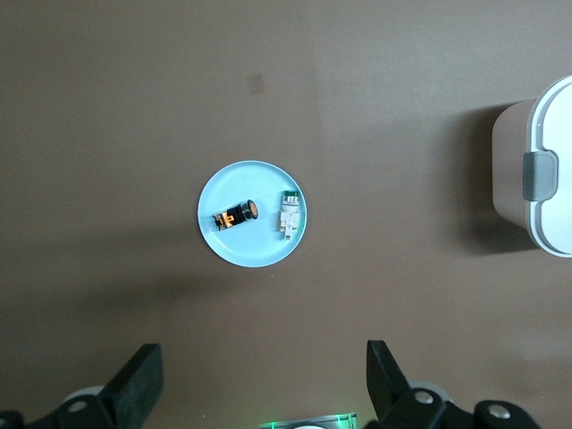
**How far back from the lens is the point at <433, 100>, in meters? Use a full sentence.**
From where the picture was taken, the point at <433, 100> is about 0.567 m away.

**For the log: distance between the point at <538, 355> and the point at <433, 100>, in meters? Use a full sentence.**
A straight line from the point at <538, 355> to the point at <433, 100> would be 0.528 m long.

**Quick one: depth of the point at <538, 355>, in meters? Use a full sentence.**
The picture puts the point at <538, 355> at a depth of 0.663 m.

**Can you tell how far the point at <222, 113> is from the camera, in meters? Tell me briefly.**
The point at <222, 113> is at a depth of 0.569 m.

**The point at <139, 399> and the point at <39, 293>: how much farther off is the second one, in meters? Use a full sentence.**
The range offset of the point at <39, 293> beyond the point at <139, 399> is 0.505 m.

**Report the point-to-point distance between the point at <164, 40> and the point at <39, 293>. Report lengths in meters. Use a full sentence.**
A straight line from the point at <164, 40> to the point at <39, 293> would be 0.503 m long.

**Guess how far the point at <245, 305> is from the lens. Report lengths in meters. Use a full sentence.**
From the lens, the point at <245, 305> is about 0.640 m away.

